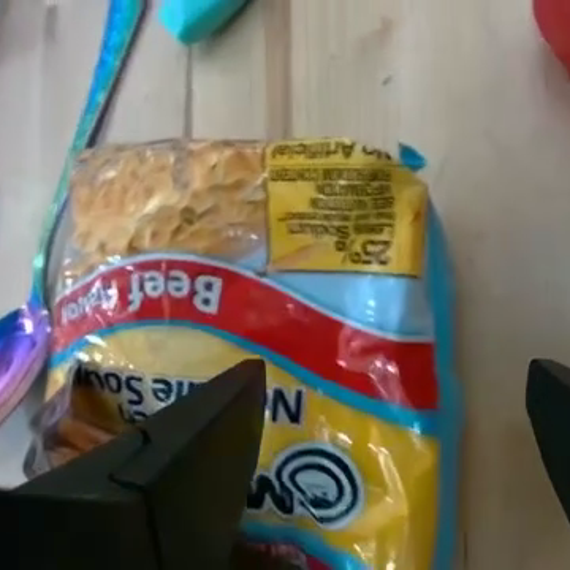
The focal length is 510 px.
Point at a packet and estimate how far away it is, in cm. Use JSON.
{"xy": [258, 250], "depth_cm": 12.1}
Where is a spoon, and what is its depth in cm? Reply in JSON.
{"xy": [2, 363], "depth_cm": 19.0}
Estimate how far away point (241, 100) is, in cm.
18.5
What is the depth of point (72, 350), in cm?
13.5
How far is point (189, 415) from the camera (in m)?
0.077
